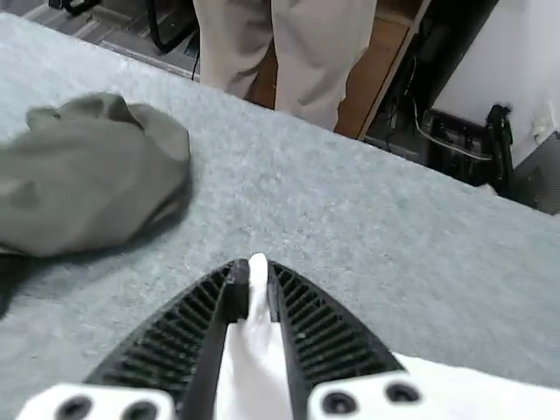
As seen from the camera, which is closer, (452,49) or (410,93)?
(452,49)

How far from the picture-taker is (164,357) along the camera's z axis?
8.8 centimetres

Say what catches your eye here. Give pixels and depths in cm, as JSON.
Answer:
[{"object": "crumpled olive shirt", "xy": [87, 171], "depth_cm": 31.7}]

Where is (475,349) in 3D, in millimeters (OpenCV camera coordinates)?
(161, 113, 313)

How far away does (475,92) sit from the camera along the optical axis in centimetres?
118.0

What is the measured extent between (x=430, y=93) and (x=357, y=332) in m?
1.339

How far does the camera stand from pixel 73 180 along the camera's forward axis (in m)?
0.310

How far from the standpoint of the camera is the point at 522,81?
1082mm

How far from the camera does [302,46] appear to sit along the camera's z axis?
0.605 meters

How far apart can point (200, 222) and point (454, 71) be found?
3.576 ft

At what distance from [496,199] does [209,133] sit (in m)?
0.312

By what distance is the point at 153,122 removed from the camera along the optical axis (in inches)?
14.83

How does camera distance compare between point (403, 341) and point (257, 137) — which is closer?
point (403, 341)

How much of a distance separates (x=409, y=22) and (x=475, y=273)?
582 millimetres

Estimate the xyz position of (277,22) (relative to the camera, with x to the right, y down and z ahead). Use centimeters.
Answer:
(1.2, -27.4, 59.6)

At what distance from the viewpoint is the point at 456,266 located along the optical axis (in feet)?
1.185

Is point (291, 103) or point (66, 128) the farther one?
point (291, 103)

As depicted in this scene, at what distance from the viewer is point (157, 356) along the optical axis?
87mm
